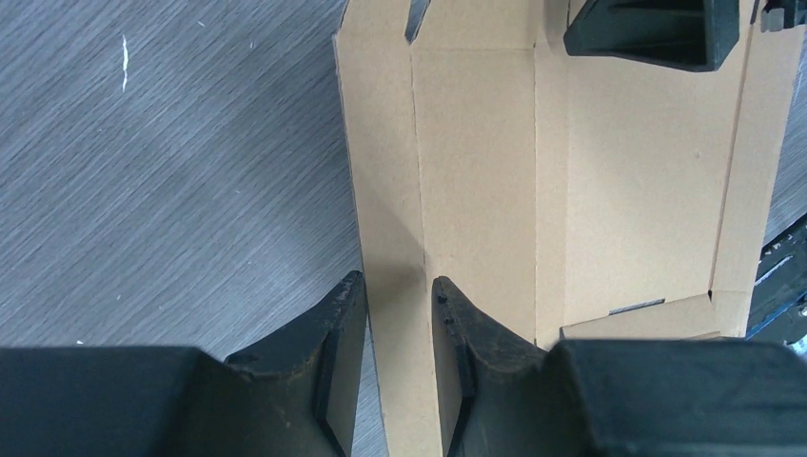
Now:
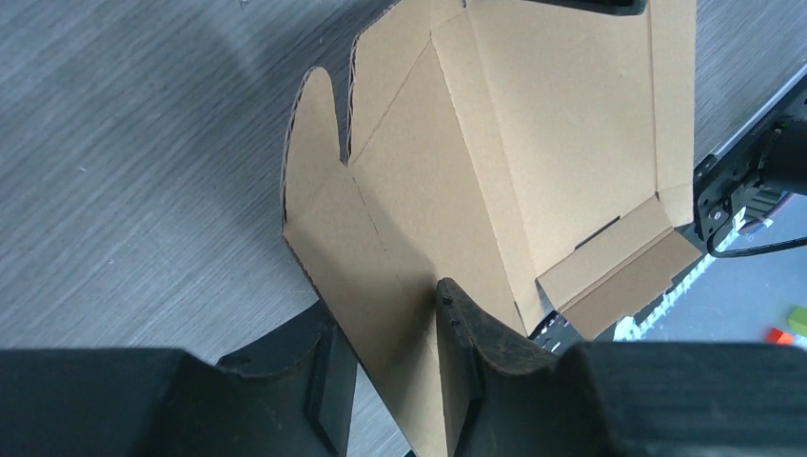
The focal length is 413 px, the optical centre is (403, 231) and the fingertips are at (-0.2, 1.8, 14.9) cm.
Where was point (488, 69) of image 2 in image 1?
[572, 99]
